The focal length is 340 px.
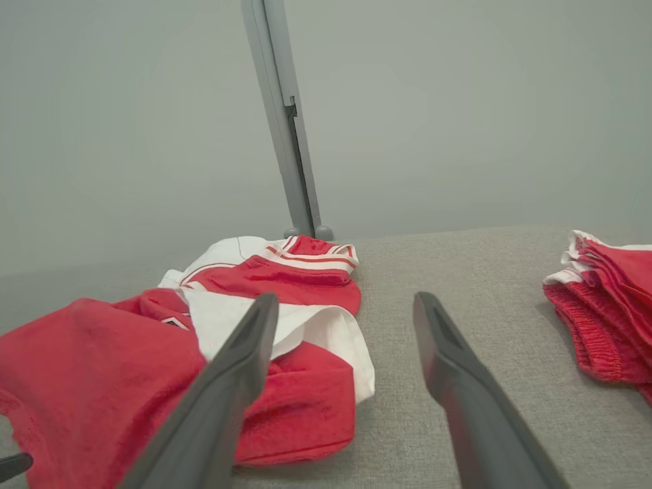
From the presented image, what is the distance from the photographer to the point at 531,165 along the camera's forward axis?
0.642 meters

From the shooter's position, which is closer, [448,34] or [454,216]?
[448,34]

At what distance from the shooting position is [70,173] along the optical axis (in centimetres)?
75.6

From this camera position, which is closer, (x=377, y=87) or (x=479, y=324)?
(x=479, y=324)

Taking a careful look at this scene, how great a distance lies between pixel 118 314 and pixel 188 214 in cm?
59.1

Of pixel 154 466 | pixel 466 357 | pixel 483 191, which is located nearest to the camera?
pixel 154 466

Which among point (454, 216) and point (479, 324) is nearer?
point (479, 324)

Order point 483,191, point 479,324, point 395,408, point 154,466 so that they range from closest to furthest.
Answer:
point 154,466
point 395,408
point 479,324
point 483,191

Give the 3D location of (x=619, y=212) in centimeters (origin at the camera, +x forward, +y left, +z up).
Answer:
(66.3, -60.6, 6.8)

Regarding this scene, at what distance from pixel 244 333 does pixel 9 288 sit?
1.787 ft

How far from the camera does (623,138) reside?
59.7cm

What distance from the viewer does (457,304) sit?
0.276 m

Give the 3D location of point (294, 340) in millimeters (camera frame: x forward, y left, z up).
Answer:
(179, 17, -52)

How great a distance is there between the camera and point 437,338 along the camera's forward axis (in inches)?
3.25

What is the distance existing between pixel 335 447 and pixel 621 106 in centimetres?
74.9

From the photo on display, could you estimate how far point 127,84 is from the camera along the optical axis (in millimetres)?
655

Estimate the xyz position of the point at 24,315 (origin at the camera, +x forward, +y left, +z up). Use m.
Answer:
(0.369, 0.334, -0.079)

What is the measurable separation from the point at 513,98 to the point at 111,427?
0.704m

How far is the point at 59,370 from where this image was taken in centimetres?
22.5

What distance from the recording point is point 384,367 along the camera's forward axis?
0.227m

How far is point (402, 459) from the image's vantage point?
0.173m

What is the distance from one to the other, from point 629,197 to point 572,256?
0.603m

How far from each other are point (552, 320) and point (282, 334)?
211 mm
